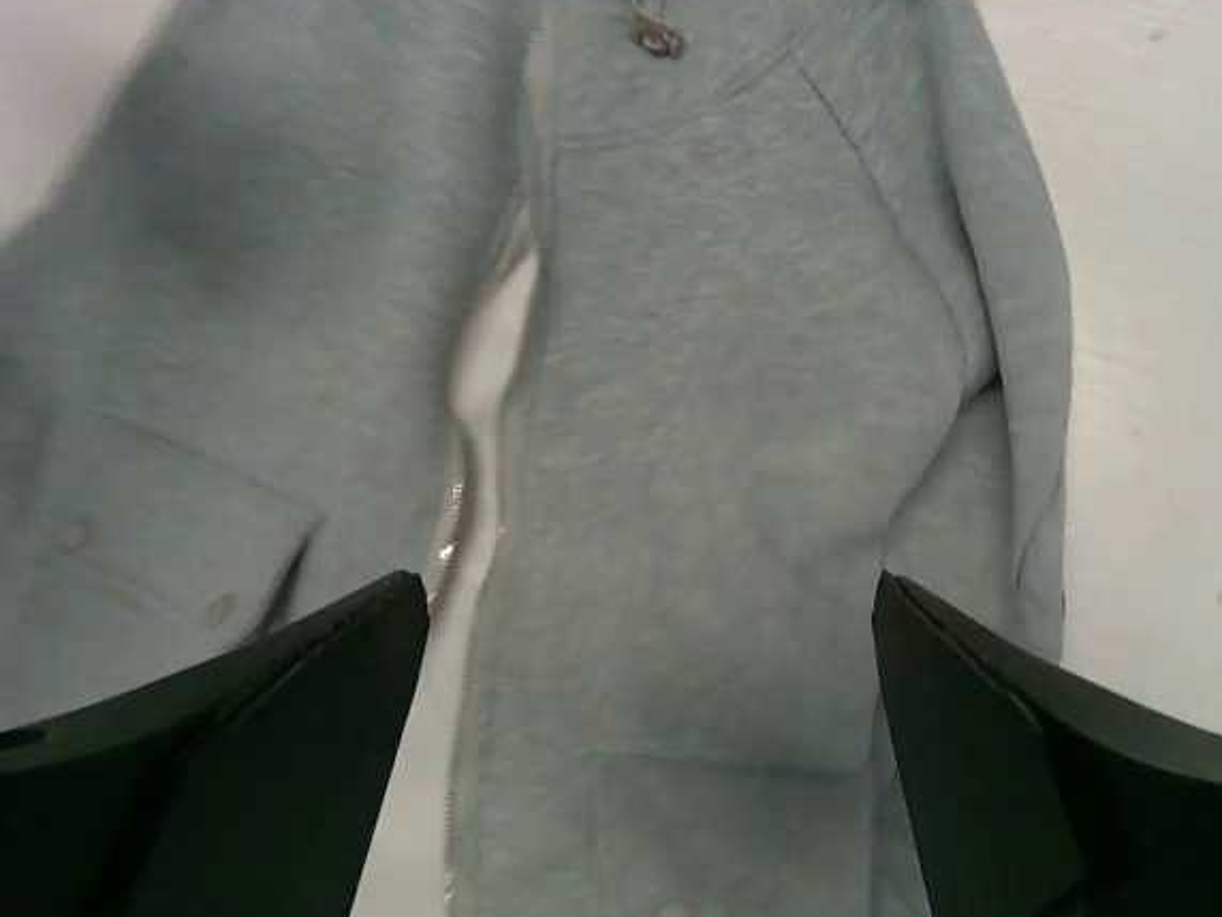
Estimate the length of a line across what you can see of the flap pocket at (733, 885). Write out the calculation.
Real span ≈ 10.8 cm
Endpoints: (599, 877), (868, 893)
Apparent span = √((868 - 599)² + (893 - 877)²) = 269 px
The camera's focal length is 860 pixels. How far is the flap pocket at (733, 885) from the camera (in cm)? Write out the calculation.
Depth = focal length · real span / apparent span = 860 · 10.8 / 269 = 34.5 cm
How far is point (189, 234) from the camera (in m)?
0.396
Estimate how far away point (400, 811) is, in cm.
38.6
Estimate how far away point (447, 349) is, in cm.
37.1
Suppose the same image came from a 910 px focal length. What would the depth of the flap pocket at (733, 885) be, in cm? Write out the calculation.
Depth = focal length · real span / apparent span = 910 · 10.8 / 269 = 36.5 cm
